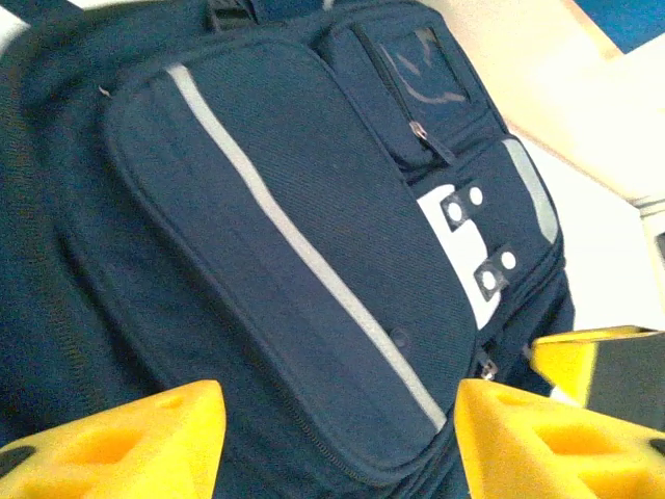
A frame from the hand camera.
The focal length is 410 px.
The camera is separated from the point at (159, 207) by 171 mm.
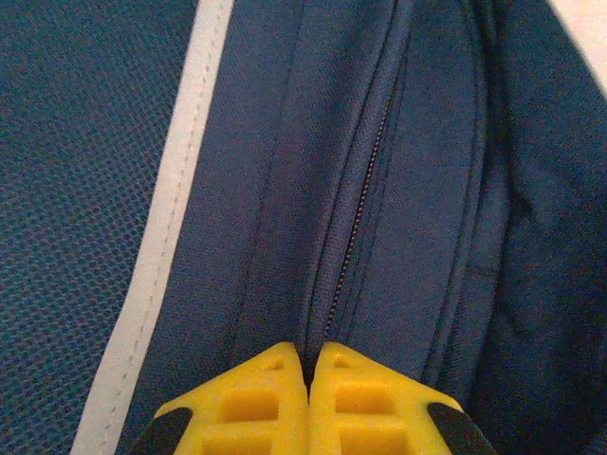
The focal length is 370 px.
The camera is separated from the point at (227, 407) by 68 mm.
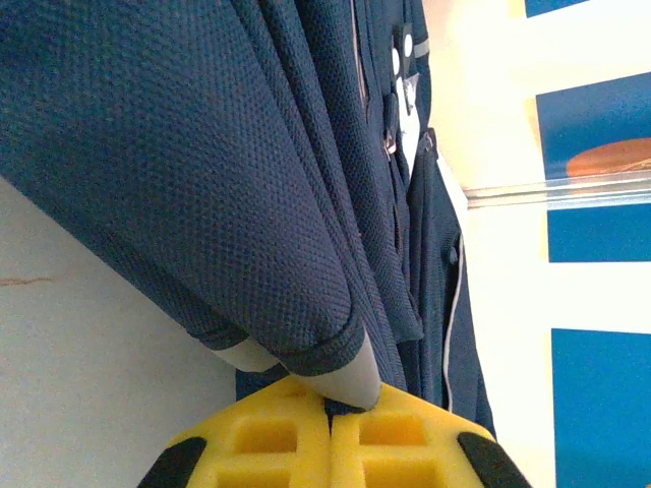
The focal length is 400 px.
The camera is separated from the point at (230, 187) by 56 mm.
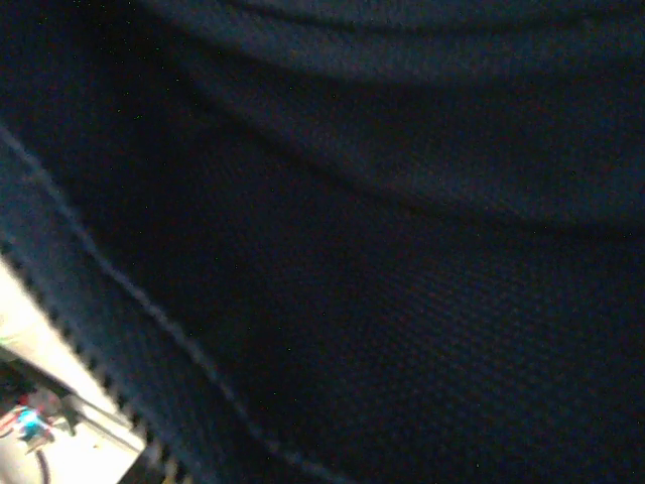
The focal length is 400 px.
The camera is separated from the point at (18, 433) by 433 mm.
